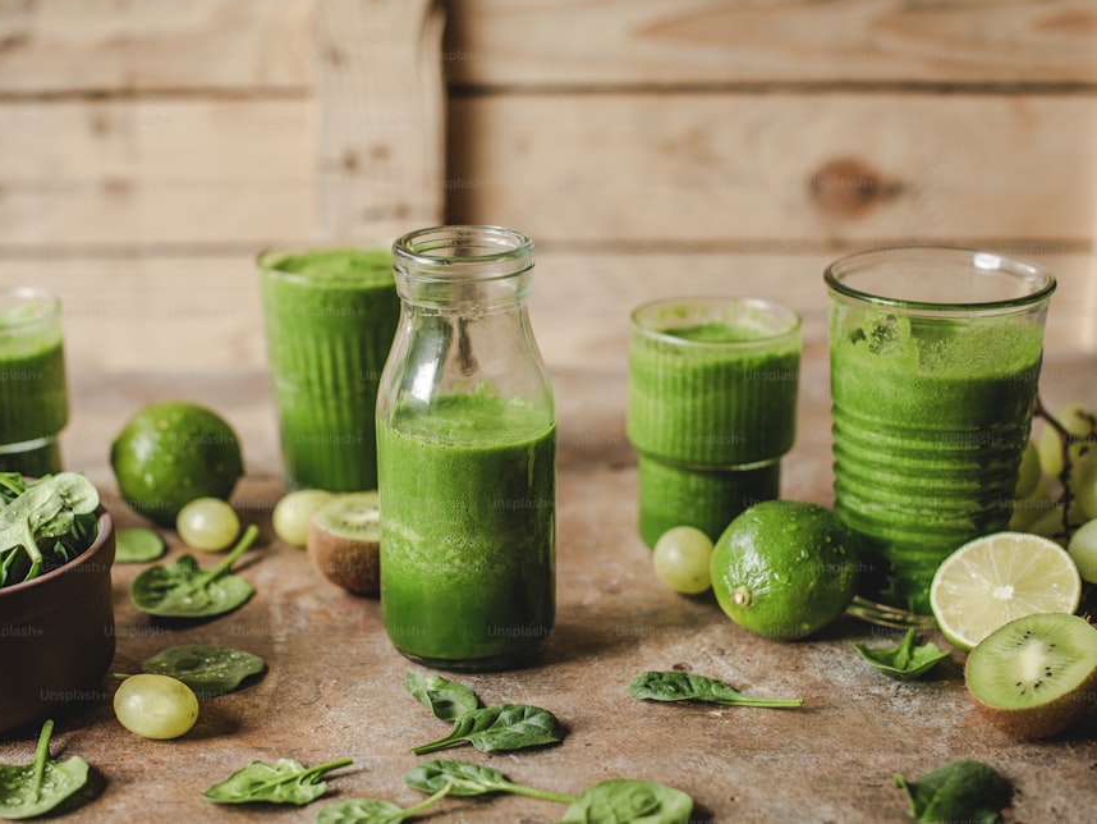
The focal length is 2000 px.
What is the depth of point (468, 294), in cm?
67.9
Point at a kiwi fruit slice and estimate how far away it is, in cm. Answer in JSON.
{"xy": [347, 541], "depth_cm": 74.8}
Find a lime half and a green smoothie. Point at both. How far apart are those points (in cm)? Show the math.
Lime half: pixel (1001, 585), depth ≈ 69.4 cm
Green smoothie: pixel (927, 438), depth ≈ 71.0 cm
Offset across the image ≈ 5.5 cm
Depth offset = 71.0 − 69.4 = 1.6 cm
Total distance = √(offset across the image² + depth offset²) = √(5.5² + 1.6²) = 5.7 cm
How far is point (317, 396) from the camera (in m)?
0.848
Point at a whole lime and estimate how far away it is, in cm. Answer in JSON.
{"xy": [784, 568], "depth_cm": 70.4}
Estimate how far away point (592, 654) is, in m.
0.716
